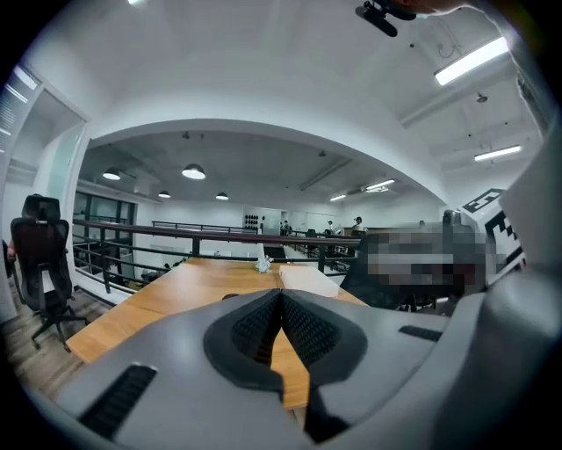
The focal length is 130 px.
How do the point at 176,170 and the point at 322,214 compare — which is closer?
the point at 176,170

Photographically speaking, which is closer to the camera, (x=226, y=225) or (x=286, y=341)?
(x=286, y=341)

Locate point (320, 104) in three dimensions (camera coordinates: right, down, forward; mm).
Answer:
(534, -1574, 1351)

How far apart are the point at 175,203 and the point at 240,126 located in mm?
5749

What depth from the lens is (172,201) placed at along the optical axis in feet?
16.39

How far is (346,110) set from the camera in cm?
145.6

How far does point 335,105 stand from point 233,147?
105.54 inches

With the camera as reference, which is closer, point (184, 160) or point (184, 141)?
point (184, 141)

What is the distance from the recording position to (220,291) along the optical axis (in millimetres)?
540

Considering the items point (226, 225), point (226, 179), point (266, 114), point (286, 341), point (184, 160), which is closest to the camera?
point (286, 341)

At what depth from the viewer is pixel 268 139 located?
290.8 cm

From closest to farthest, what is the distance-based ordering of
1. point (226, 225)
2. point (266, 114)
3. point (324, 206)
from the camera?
1. point (266, 114)
2. point (226, 225)
3. point (324, 206)

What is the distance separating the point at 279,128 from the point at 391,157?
1804 mm

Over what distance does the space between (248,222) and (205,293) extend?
5.81m

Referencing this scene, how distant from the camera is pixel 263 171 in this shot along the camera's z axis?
14.955 ft

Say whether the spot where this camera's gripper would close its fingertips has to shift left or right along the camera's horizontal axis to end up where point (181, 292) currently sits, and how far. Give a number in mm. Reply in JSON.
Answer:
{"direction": "left", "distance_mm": 432}

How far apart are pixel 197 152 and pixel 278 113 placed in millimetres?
3141

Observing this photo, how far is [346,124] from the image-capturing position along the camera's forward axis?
1.43 m

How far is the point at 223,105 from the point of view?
3.525 ft

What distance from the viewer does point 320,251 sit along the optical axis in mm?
1363

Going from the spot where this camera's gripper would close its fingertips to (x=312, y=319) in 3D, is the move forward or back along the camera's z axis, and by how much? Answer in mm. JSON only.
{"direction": "back", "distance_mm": 42}

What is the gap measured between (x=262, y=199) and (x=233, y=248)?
250.9cm

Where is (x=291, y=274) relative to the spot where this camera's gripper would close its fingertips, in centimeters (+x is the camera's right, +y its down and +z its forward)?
(5.2, 22.2, 58.7)

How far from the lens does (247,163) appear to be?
3971 millimetres

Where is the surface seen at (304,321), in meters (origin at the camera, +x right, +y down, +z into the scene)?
(0.016, 0.063, 0.074)

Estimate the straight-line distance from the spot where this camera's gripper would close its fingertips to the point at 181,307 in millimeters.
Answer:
504

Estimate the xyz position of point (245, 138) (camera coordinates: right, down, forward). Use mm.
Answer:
(-838, -2075, 2841)
